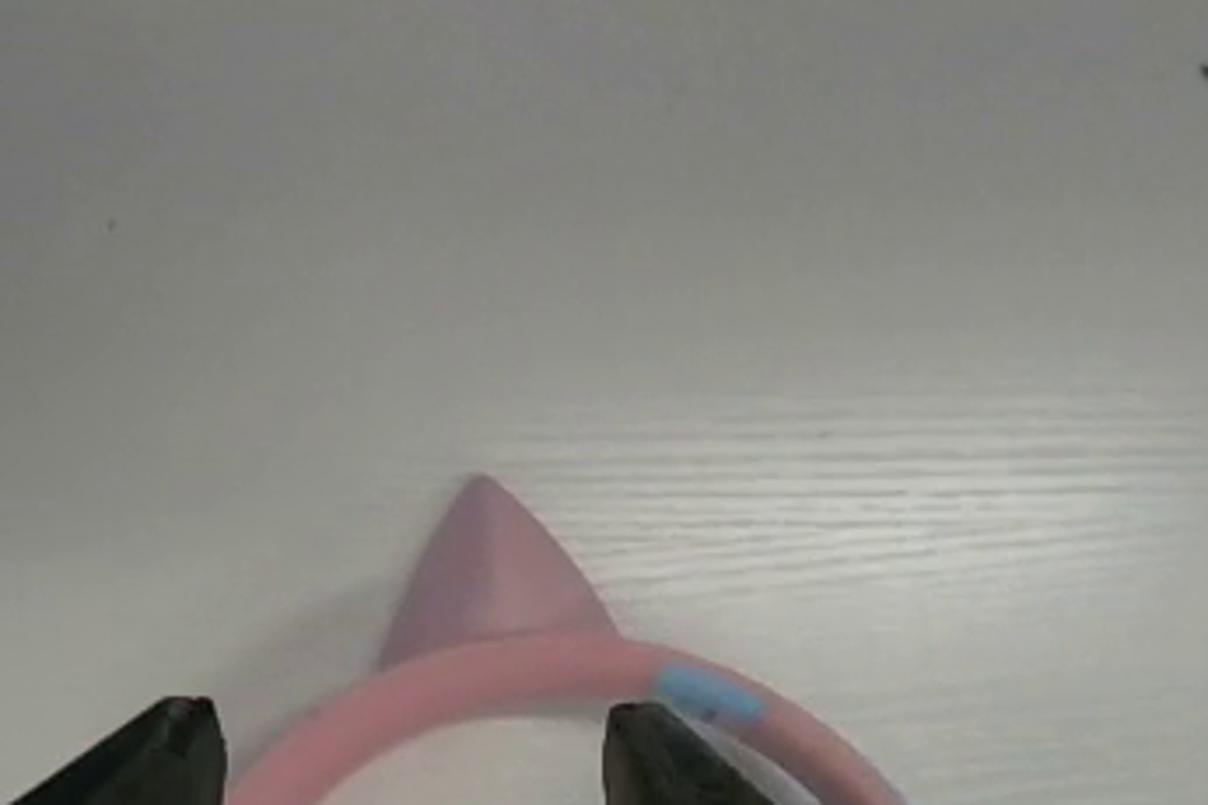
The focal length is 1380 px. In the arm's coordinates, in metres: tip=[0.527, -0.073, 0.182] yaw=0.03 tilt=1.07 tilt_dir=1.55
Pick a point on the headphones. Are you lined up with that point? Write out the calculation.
Headphones: at (498, 628)
Where the gripper would land if lowered straight down: (367, 776)
Gap right in the picture ≈ 0.029 m
Gap up in the picture ≈ 0.033 m
Picture right, in the arm's axes = (cos(yaw), sin(yaw)) = (cos(0.03), sin(0.03)) = (1.000, 0.030)
Picture up, in the arm's axes = (-sin(yaw), cos(yaw)) = (-0.030, 1.000)
Move = gap right × picture right + gap up × picture up = 0.029 × (1.000, 0.030) + 0.033 × (-0.030, 1.000) = (0.028, 0.034) m
New position = tip + move = (0.527, -0.073) + (0.028, 0.034) = (0.555, -0.039) m
Length of the move = √(0.028² + 0.034²) = 0.044 m
Lined up (within 0.02 m)? 0.044 ≥ 0.02, so no
